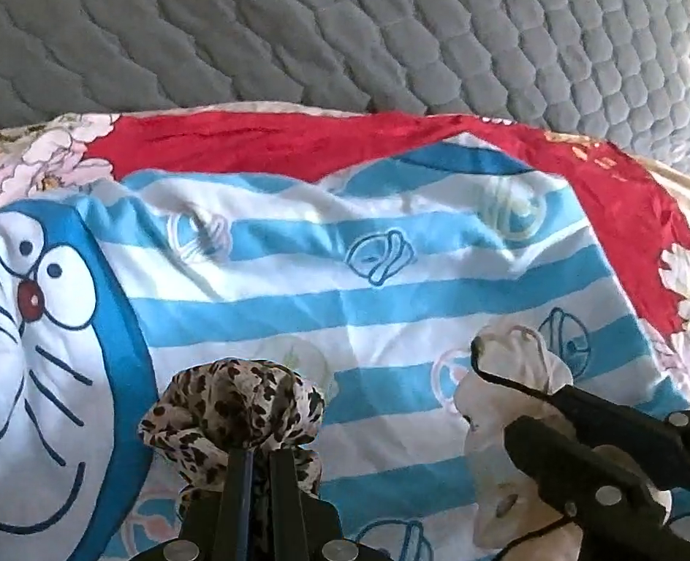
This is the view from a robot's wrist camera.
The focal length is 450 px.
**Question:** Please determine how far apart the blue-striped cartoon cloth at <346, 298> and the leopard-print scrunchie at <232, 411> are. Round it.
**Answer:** 0.10 meters

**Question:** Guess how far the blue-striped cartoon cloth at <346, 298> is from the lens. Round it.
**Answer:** 0.21 meters

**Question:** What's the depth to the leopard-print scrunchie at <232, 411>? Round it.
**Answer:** 0.12 meters

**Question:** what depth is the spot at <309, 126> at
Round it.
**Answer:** 0.32 meters

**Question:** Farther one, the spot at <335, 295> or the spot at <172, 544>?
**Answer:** The spot at <335, 295>

